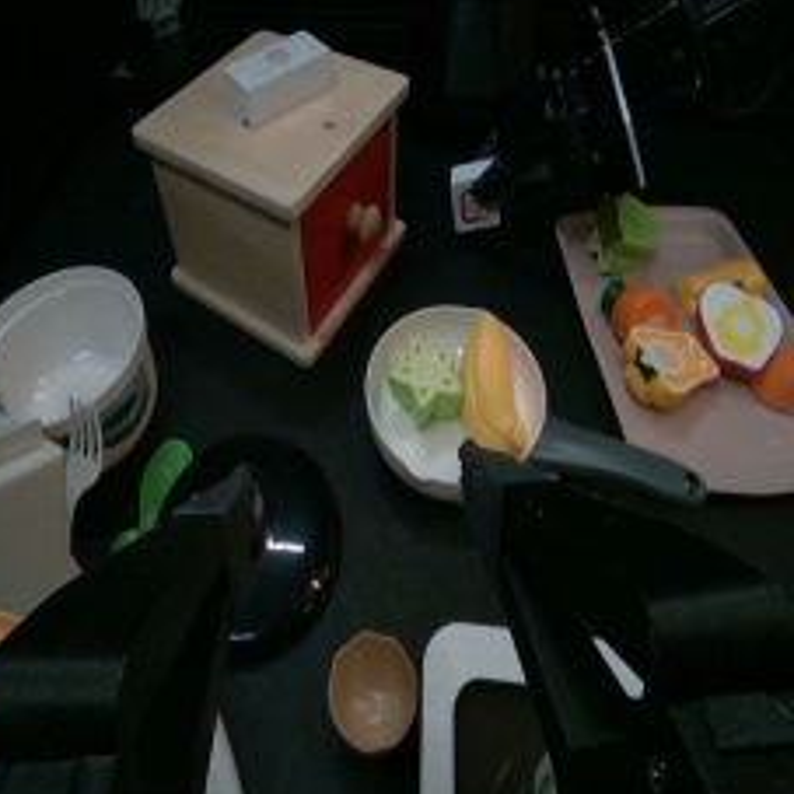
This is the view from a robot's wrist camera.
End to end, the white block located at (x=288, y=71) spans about 77 mm.
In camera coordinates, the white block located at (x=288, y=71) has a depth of 386 mm.
